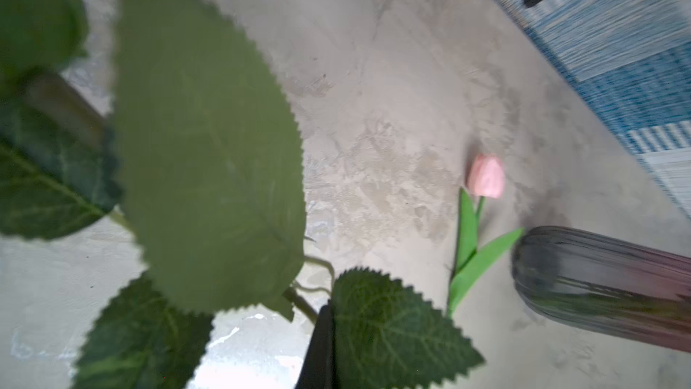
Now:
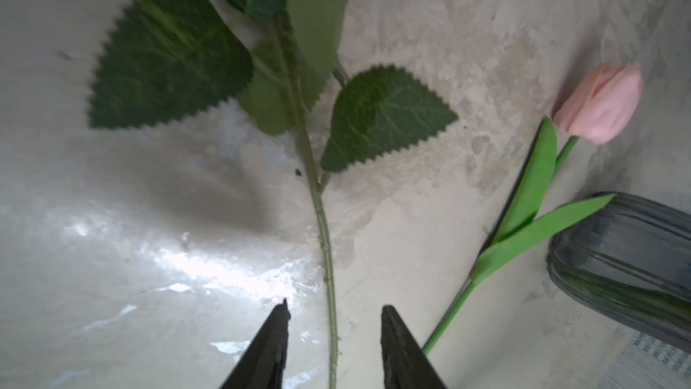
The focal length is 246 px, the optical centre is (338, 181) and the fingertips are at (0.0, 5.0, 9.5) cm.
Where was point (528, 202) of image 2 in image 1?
[468, 242]
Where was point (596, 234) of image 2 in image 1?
[551, 263]
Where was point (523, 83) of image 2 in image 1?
[437, 173]
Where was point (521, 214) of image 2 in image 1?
[466, 251]
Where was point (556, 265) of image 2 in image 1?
[524, 291]
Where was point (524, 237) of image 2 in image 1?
[473, 267]
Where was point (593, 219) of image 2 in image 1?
[537, 250]
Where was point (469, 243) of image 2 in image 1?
[437, 278]
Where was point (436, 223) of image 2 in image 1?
[406, 265]
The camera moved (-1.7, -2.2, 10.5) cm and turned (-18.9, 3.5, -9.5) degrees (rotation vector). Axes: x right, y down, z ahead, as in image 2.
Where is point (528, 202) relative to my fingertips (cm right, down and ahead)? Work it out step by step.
Same point in image 1: (468, 242)
Lens distortion: small
Without the rotation = (468, 242) rotated by (18.9, -3.5, 9.5) degrees = (440, 177)
Shift in x = 440 − 528 = -88 px
Pixels from centre = 440 − 338 = 102 px
Depth = (focal length × move right − pixels from centre × move ahead) ÷ shift = (246 × (-1.7) − 102 × 10.5) ÷ (-88) = (-418.2 − 1071) ÷ (-88) = -1489.2 ÷ (-88) = 16.9 cm
Right of the camera ≈ 13.2 cm
Down from the camera ≈ 1.4 cm
Offset = (right, down, depth) − fingertips = (13.2, 1.4, 16.9) − (0.0, 5.0, 9.5) = (13.2, -3.6, 7.4) cm
Would the fingertips close on that exact spot? no
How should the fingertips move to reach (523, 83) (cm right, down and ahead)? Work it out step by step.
Same point in image 1: (437, 173)
Lens distortion: small
Without the rotation = (437, 173) rotated by (18.9, -3.5, 9.5) degrees = (432, 106)
Shift in x = 432 − 523 = -91 px
Pixels from centre = 432 − 338 = 94 px
Depth = (focal length × move right − pixels from centre × move ahead) ÷ shift = (246 × (-1.7) − 94 × 10.5) ÷ (-91) = (-418.2 − 987) ÷ (-91) = -1405.2 ÷ (-91) = 15.4 cm
Right of the camera ≈ 11.7 cm
Down from the camera ≈ -5.8 cm
Offset = (right, down, depth) − fingertips = (11.7, -5.8, 15.4) − (0.0, 5.0, 9.5) = (11.7, -10.8, 5.9) cm
Would the fingertips close on that exact spot? no
